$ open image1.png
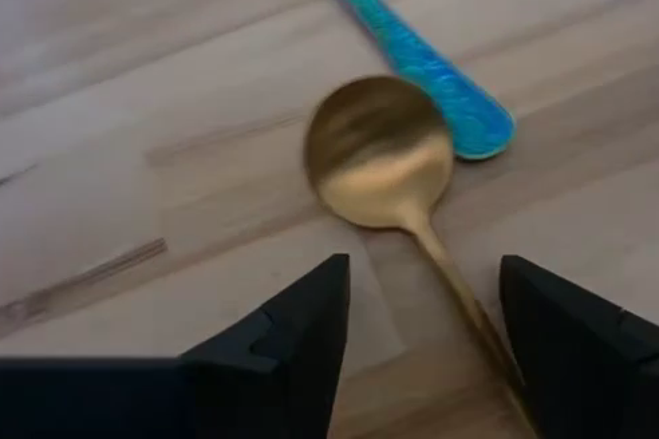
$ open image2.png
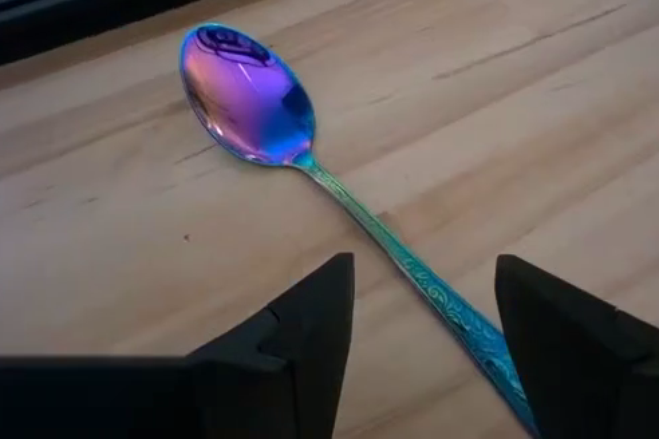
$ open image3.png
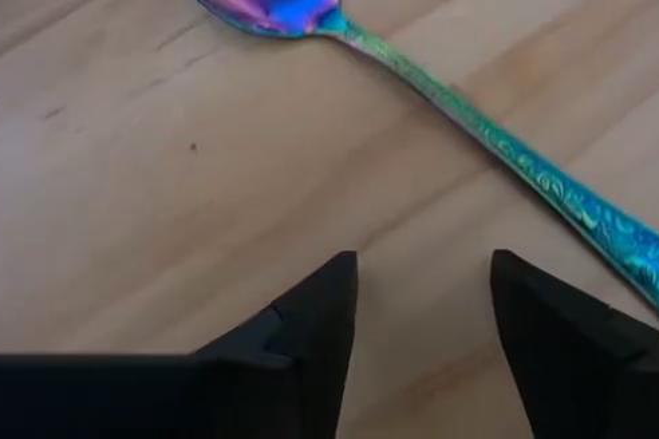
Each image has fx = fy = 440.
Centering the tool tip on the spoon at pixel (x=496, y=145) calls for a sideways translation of 0.013 m to the right.
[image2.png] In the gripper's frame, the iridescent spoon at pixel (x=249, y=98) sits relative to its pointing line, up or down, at 0.036 m up.
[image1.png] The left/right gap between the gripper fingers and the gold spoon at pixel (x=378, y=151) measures 0.013 m to the left.
